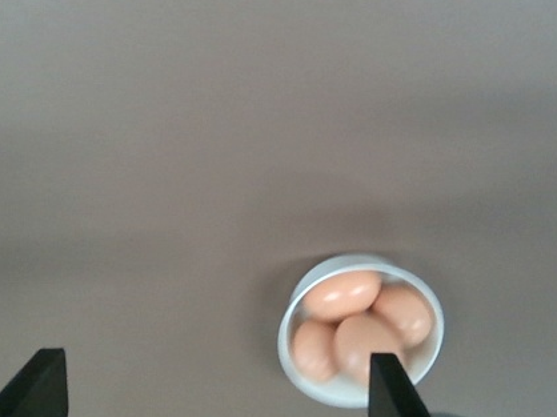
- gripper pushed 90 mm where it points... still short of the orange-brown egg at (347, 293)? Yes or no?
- yes
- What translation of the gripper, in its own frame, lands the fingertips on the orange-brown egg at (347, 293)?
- right by 3.1 in, down by 2.0 in and forward by 8.1 in
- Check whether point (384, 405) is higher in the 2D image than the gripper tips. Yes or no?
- no
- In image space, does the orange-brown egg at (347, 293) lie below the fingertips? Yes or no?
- no
